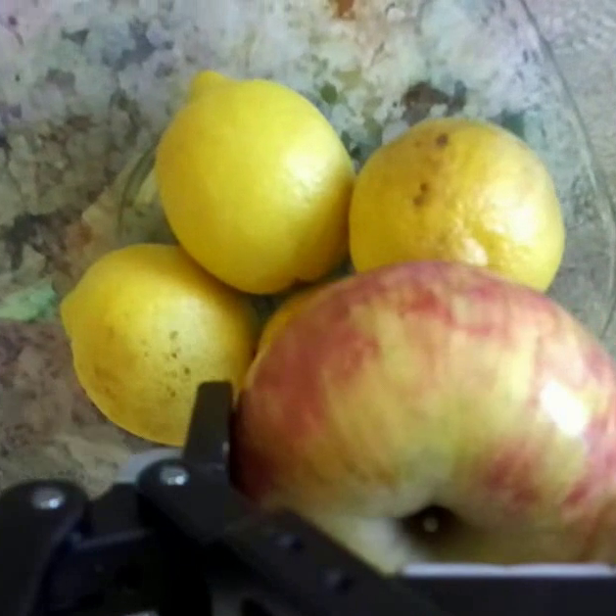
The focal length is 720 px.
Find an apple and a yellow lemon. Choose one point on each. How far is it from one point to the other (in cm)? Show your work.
Apple: pixel (439, 429), depth ≈ 11.8 cm
Yellow lemon: pixel (252, 160), depth ≈ 19.5 cm
Gap across the image ≈ 7.4 cm
Depth gap = 19.5 - 11.8 = 7.7 cm
Straight-line distance = sqrt(gap across the image^2 + depth gap^2) = sqrt(7.4^2 + 7.7^2) = 10.7 cm
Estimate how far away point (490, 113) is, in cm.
24.1
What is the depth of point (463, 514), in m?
0.13
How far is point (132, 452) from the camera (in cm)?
30.4
